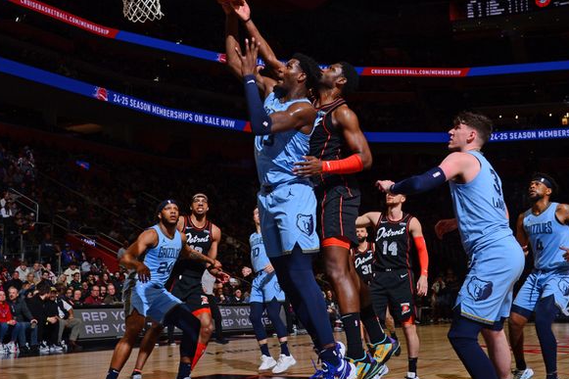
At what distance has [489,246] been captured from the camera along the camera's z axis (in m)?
4.50

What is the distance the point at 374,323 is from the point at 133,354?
6983mm

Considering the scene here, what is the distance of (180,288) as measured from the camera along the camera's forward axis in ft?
23.5

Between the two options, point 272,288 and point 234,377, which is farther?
point 272,288

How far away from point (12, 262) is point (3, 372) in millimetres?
8061

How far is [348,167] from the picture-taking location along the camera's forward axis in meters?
4.98

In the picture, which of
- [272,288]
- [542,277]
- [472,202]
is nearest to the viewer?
[472,202]

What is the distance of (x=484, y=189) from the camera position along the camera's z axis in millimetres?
4555

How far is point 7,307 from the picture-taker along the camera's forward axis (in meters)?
13.7

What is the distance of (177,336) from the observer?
53.9 feet

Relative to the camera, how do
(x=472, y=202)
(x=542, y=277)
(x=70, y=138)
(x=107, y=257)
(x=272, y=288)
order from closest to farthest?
(x=472, y=202) < (x=542, y=277) < (x=272, y=288) < (x=107, y=257) < (x=70, y=138)

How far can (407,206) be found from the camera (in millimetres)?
34350

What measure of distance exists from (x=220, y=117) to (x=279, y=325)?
21976 mm

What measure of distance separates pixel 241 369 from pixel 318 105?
4.28 m

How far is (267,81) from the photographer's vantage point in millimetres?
6152

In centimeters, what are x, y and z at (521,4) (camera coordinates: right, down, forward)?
(1096, -855, 3137)

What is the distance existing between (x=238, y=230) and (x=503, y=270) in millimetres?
23920

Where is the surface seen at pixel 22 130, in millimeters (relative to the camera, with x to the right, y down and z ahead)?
(-10388, -2333, 27501)

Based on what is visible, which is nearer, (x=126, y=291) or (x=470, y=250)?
(x=470, y=250)

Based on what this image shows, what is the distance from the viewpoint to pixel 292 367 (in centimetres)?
882

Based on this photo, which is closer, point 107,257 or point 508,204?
point 107,257

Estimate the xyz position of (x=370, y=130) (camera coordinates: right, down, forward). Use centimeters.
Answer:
(432, -294, 3436)

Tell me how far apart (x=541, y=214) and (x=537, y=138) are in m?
28.2
